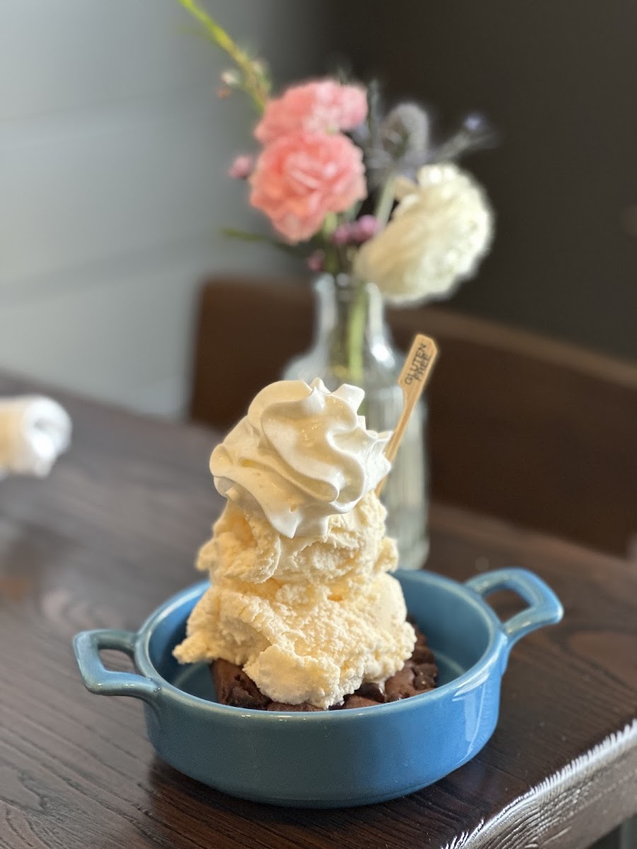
gripper aperture needed for the wooden pick? Measure in cm. Answer: 1.0 cm
how long is the vanilla ice cream scoop at 301,552 actually, not in the image
Measure in cm. Answer: 12.0 cm
Set the gripper width for the clear glass bottle vase at 382,404: how wide is it? Measure in cm. Answer: 6.7 cm
width of the whipped cream swirl? Measure in cm. Answer: 6.8 cm
From the image, estimate how long the chocolate brownie really is. Measure in cm. Answer: 8.4 cm
For this image, determine the depth of the dessert bowl at 328,734. Measure in cm. Answer: 65.7 cm
How big is the dessert bowl at 328,734 along its longest side? Measure in cm. Answer: 17.7 cm
